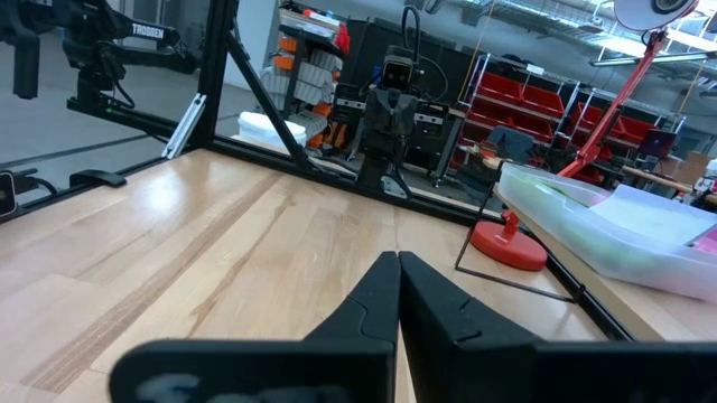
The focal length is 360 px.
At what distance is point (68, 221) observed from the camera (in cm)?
39.2

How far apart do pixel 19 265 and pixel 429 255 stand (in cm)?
48.6

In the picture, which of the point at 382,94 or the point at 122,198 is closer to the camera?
the point at 122,198

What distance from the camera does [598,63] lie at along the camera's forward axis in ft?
14.63

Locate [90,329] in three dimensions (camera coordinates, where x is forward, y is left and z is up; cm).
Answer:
(27.6, 20.7, -9.8)

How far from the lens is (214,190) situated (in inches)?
22.65

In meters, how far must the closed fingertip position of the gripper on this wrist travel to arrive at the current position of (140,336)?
0.27

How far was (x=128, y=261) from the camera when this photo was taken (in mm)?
361

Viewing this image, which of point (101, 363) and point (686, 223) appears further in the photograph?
point (686, 223)

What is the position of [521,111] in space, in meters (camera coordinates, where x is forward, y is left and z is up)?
(4.040, -1.817, 1.026)

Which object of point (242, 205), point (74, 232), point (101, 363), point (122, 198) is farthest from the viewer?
point (242, 205)

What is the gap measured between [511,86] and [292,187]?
4064 millimetres

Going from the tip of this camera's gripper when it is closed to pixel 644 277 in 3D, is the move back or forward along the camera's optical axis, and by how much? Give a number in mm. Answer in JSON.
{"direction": "forward", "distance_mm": 141}

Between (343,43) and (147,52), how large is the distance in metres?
2.36

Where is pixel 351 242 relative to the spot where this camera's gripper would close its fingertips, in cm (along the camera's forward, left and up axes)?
(43.4, 2.3, -4.1)

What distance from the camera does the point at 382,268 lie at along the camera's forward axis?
9.2 centimetres

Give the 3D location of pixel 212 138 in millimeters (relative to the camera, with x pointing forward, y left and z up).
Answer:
(755, 307, 135)

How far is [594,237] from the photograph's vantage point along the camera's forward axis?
0.881ft

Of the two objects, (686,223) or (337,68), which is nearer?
(686,223)

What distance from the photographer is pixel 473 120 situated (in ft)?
13.34

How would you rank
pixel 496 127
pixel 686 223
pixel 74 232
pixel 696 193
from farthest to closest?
pixel 496 127 > pixel 696 193 > pixel 74 232 > pixel 686 223

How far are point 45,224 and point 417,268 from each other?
447mm

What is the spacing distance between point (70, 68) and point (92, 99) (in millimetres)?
124

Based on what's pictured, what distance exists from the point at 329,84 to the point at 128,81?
6.591 feet

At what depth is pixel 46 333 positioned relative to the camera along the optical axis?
26.2 centimetres

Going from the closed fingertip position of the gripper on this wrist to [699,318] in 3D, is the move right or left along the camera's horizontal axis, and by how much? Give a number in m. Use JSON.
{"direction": "right", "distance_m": 0.217}

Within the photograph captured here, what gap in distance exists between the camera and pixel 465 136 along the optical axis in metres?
4.16
